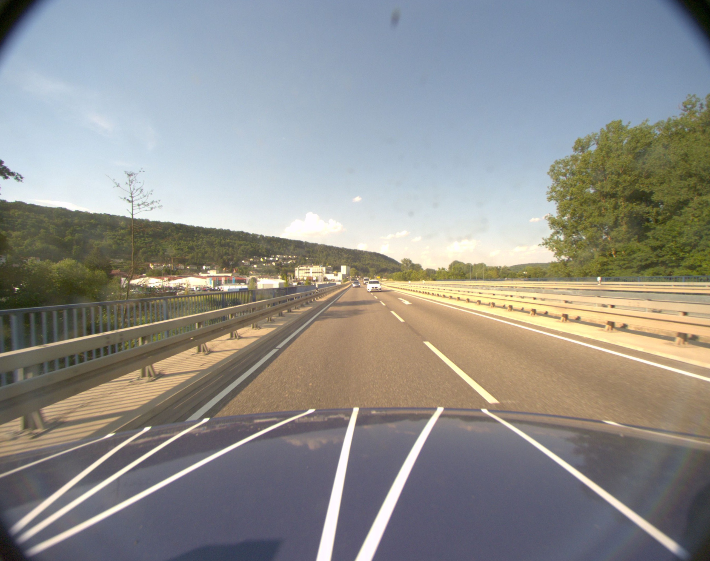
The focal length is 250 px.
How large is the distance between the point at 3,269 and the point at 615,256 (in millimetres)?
70740

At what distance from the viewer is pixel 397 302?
16058 millimetres

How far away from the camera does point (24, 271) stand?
36.9 feet

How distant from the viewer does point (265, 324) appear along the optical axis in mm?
9248

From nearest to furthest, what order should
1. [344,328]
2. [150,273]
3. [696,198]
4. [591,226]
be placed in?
[344,328]
[150,273]
[696,198]
[591,226]

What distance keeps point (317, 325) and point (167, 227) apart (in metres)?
15.3

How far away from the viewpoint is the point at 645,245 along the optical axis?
3868 centimetres

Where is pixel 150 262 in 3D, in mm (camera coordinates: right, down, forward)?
(-13197, -1309, 15994)

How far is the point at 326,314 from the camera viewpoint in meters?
12.4

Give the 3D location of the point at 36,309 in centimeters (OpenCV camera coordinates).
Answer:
(-1362, 112, 1061)

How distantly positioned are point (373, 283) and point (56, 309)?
27621 millimetres

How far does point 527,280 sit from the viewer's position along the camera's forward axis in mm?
24956

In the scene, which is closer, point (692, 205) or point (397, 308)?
point (397, 308)

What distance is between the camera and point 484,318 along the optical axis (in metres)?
9.28

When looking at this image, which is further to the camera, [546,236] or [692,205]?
[546,236]

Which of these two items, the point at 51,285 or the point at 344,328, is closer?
the point at 344,328

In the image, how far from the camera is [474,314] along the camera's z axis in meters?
10.2

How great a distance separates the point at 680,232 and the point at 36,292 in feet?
214

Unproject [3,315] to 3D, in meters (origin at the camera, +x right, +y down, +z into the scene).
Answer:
(-14.64, 1.34, 10.34)

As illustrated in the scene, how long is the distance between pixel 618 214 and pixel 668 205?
24.6 ft

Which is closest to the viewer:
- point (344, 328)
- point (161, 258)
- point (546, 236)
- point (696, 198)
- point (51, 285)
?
point (344, 328)

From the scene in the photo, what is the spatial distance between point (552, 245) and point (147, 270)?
7755 cm

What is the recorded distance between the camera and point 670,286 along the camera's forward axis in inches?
524
